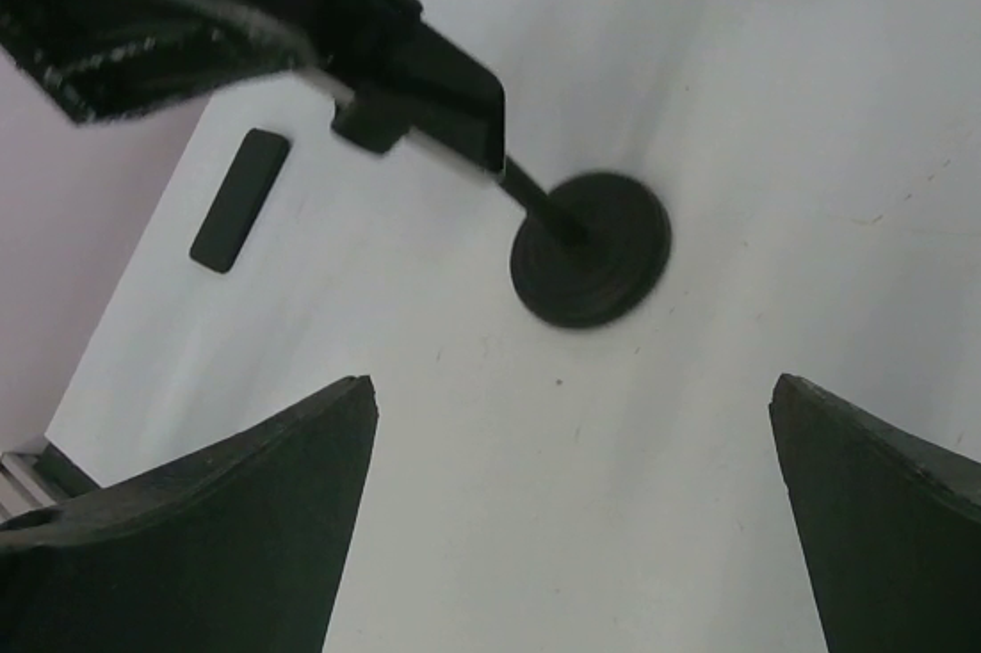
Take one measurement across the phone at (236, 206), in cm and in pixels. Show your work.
Physical size ≈ 14.6 cm
Endpoints: (207, 267), (271, 135)
Size in the image = √((271 − 207)² + (267 − 135)²) = 147 px
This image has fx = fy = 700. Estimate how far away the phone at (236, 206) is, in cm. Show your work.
Distance = focal length × physical size ÷ size in the image = 700 × 14.6 ÷ 147 = 69.5 cm
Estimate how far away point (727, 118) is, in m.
0.452
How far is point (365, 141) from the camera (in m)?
0.294
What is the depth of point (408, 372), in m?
0.516
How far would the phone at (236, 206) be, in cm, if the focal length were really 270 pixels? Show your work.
Distance = focal length × physical size ÷ size in the image = 270 × 14.6 ÷ 147 = 26.8 cm
